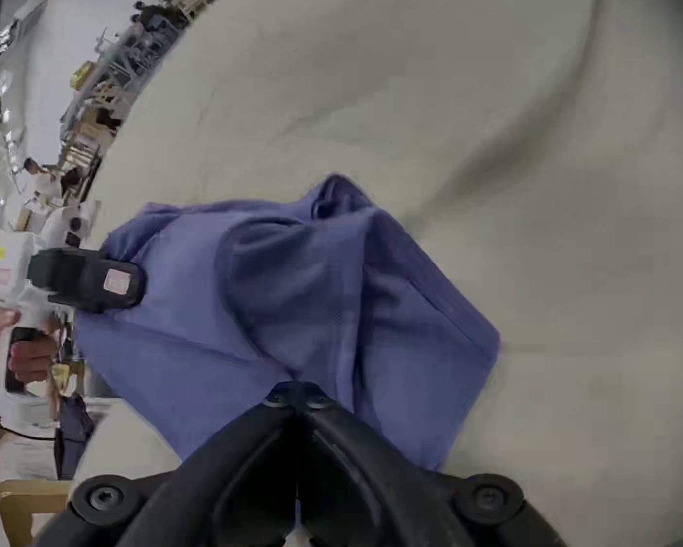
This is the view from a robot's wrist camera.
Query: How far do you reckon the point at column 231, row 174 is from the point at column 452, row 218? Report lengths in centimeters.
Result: 24.0
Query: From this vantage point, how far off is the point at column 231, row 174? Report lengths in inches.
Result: 11.2
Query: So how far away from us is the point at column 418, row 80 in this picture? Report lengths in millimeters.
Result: 206
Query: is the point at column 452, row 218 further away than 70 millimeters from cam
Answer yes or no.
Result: yes
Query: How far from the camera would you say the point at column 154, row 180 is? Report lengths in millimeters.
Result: 400
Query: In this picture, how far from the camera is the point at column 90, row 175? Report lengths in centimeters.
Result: 128.5
